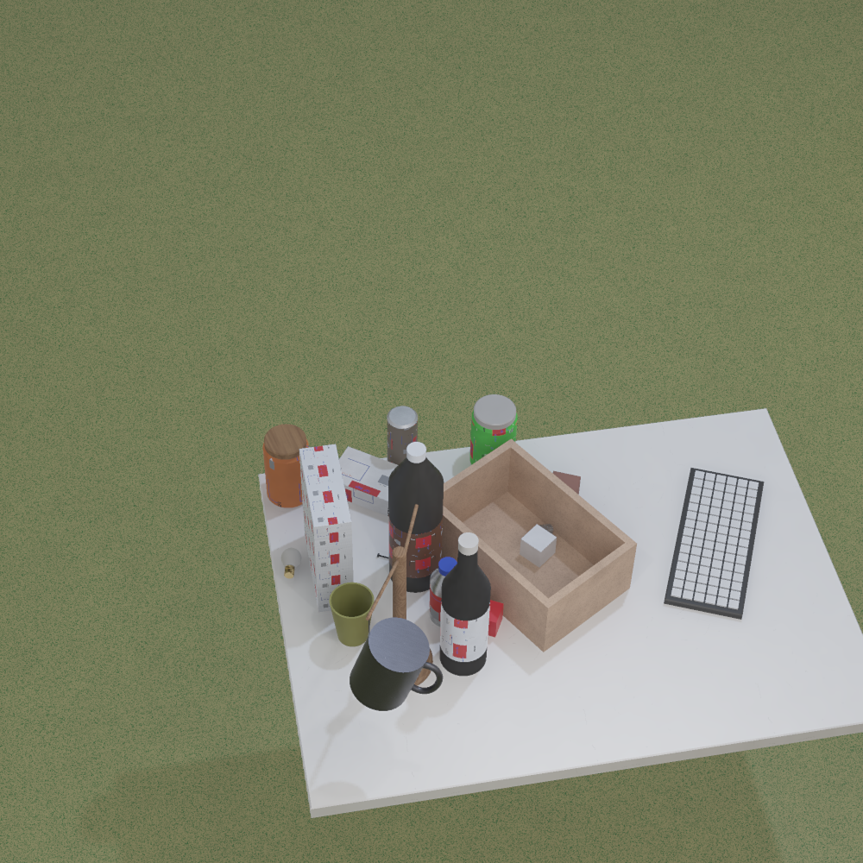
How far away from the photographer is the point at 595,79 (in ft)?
16.948

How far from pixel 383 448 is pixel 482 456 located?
1.151 meters

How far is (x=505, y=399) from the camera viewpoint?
3021 millimetres

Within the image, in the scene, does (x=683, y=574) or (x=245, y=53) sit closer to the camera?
(x=683, y=574)

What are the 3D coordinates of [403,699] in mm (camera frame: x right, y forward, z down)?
(-41, 2528, 388)

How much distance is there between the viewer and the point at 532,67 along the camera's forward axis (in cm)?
520.2

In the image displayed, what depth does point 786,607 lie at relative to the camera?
289.6cm

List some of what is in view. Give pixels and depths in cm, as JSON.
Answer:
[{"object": "box", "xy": [325, 521], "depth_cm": 271.9}, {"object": "cup", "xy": [351, 612], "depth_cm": 284.6}]

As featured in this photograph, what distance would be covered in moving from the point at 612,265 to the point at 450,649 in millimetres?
2075

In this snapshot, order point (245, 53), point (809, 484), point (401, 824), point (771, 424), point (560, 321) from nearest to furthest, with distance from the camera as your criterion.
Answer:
1. point (771, 424)
2. point (401, 824)
3. point (809, 484)
4. point (560, 321)
5. point (245, 53)

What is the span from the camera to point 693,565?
2.931m

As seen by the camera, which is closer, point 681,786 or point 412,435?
point 412,435

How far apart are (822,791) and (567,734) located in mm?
1053

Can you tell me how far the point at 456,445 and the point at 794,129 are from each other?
157.5 cm

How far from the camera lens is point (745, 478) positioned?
3.067m

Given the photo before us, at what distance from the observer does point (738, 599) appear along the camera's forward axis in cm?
288.5

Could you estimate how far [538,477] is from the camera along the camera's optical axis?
9.659 feet

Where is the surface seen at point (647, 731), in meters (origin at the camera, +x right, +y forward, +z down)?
(0.338, 2.731, 0.470)
